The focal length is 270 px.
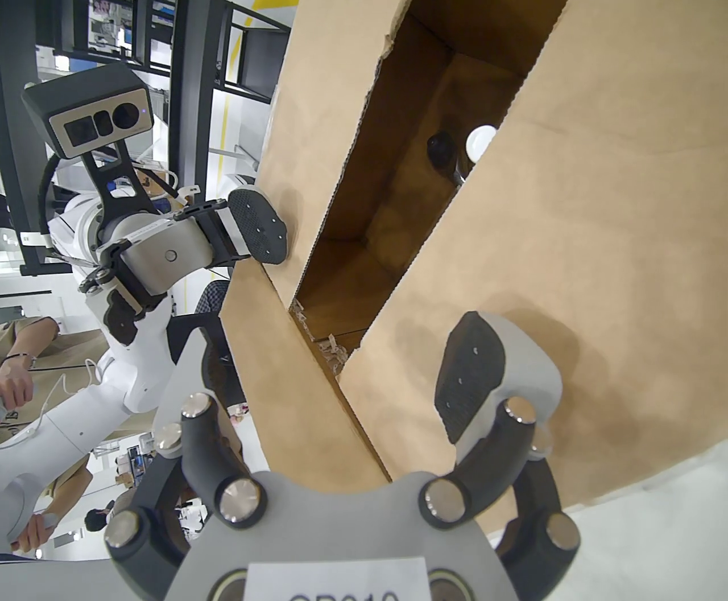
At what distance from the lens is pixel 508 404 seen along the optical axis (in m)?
0.073

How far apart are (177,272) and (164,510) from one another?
0.185 metres

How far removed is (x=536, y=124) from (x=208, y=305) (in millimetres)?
1479

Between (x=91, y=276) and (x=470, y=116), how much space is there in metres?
0.337

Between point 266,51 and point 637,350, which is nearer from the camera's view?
point 637,350

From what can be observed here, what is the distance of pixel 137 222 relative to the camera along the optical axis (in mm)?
220

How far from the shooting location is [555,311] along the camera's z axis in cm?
9.4

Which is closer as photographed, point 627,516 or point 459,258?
point 459,258

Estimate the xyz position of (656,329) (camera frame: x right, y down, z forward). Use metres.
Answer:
(0.086, 0.008, 0.074)

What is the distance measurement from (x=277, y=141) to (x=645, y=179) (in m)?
0.223

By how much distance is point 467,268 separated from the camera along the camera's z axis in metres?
0.119

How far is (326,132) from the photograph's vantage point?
0.169 m

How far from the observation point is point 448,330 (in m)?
0.130

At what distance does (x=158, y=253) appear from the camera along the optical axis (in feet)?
0.648

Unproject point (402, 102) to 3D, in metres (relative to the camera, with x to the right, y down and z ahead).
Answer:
(0.046, -0.203, 0.268)

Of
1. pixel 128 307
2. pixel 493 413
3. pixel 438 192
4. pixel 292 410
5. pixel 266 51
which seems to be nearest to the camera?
pixel 493 413

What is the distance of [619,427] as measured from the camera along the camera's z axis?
83 millimetres

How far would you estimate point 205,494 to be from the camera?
0.198 feet

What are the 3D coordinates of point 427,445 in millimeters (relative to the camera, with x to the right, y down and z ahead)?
(37, 76, 145)

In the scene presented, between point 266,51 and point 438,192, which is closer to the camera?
point 438,192

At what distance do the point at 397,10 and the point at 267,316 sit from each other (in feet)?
0.761

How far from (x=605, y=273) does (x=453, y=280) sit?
0.181ft

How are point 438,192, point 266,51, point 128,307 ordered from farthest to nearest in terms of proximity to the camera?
point 266,51 → point 438,192 → point 128,307
